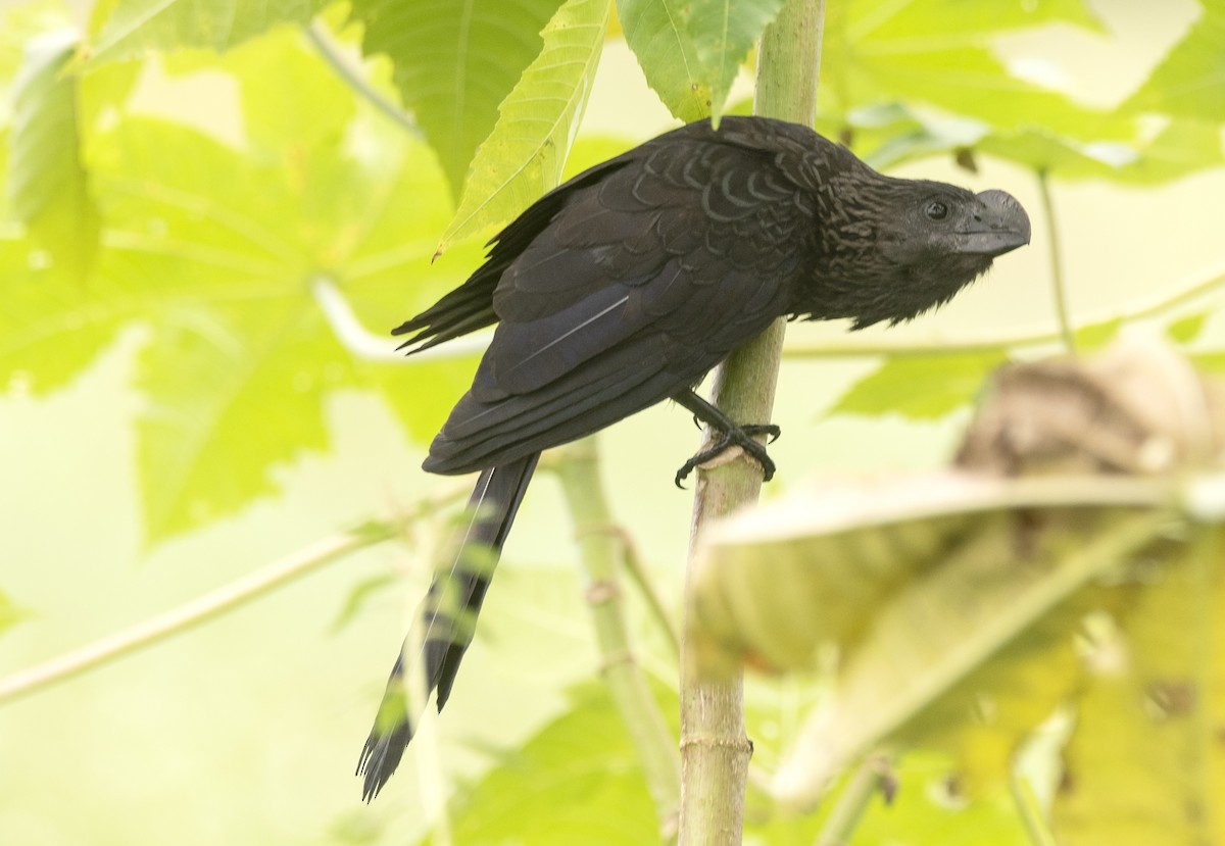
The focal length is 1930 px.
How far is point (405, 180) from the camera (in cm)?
99.8
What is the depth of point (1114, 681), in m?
0.455
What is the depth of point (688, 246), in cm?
76.5
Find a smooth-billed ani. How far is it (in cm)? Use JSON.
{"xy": [662, 318], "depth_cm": 75.7}
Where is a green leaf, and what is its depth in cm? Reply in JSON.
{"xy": [51, 159], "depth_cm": 79.7}
